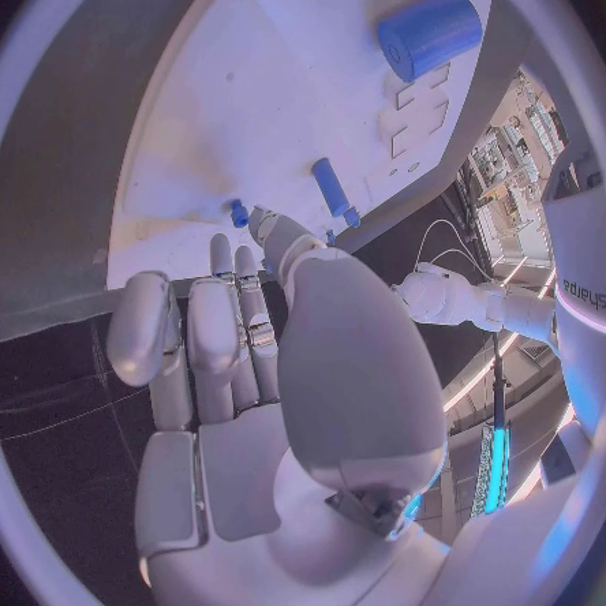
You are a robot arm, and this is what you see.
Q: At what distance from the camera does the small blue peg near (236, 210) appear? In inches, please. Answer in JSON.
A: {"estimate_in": 5.0}
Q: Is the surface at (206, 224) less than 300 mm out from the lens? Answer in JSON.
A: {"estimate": true}
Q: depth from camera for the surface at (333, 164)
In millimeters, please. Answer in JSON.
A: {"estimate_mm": 162}
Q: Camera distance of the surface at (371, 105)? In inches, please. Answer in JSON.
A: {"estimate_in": 4.3}
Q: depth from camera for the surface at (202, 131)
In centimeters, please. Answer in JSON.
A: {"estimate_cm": 7.6}
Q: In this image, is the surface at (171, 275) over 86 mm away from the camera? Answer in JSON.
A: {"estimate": true}
